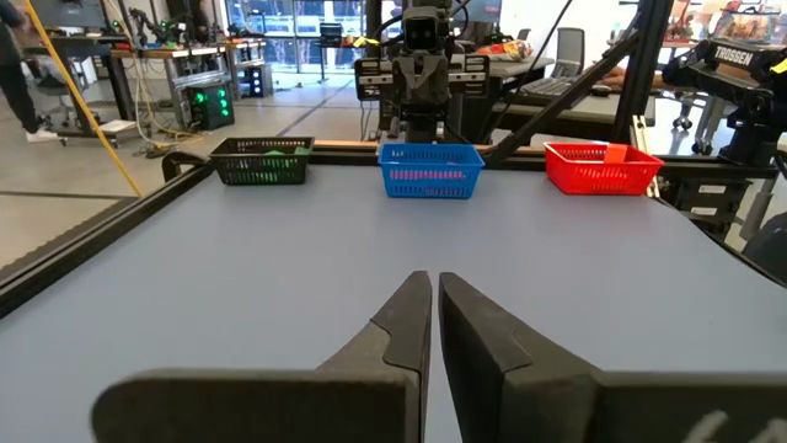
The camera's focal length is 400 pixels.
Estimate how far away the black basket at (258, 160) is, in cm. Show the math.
Physical span ≈ 14.4 cm
Edge pixels: (212, 161), (308, 161)
Span in pixels = 308 - 212 = 96 px
Distance from the camera = focal length · physical span / span in pixels = 400 · 14.4 / 96 = 60.0 cm
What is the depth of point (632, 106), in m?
0.68
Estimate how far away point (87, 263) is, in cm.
41.9
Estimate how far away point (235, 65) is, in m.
4.93
